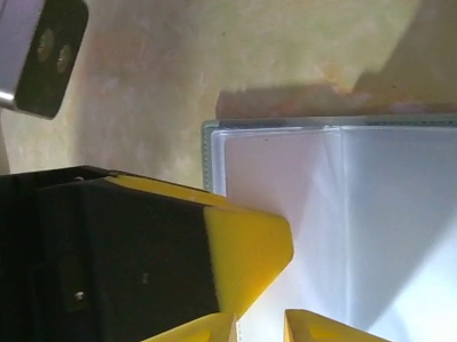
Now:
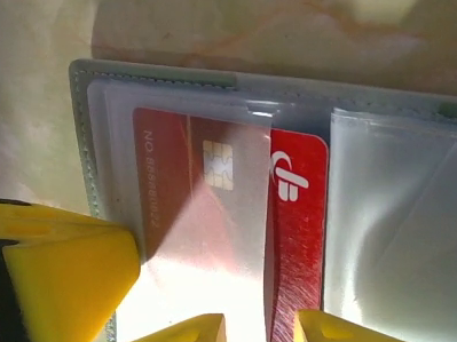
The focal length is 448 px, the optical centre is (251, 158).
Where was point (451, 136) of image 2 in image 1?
[384, 135]
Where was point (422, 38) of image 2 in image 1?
[372, 93]
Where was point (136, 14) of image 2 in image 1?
[245, 91]
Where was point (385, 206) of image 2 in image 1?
[359, 173]
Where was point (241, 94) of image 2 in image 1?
[294, 126]
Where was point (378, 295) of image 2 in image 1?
[360, 223]
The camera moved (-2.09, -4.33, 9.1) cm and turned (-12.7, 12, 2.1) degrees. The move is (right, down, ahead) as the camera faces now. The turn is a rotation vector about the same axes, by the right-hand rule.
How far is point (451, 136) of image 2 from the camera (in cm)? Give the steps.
Match in image 1: (384, 135)
Lens distortion: small
With the camera's turn undone = (384, 135) rotated by (12.7, -12, -2.1) degrees = (286, 32)
Disparity in x = 286 - 451 = -165 px
Pixels from centre = 286 - 251 = 35 px
Depth = (focal length · move right - pixels from centre · move ahead) / disparity = (448 · (-2.09) - 35 · 9.1) / (-165) = (-936.32 - 318.5) / (-165) = -1254.82 / (-165) = 7.6 cm
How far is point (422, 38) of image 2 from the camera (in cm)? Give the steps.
Match in image 1: (372, 93)
Lens distortion: small
With the camera's turn undone = (372, 93) rotated by (12.7, -12, -2.1) degrees = (275, -13)
Disparity in x = 275 - 422 = -147 px
Pixels from centre = 275 - 251 = 24 px
Depth = (focal length · move right - pixels from centre · move ahead) / disparity = (448 · (-2.09) - 24 · 9.1) / (-147) = (-936.32 - 218.4) / (-147) = -1154.72 / (-147) = 7.9 cm
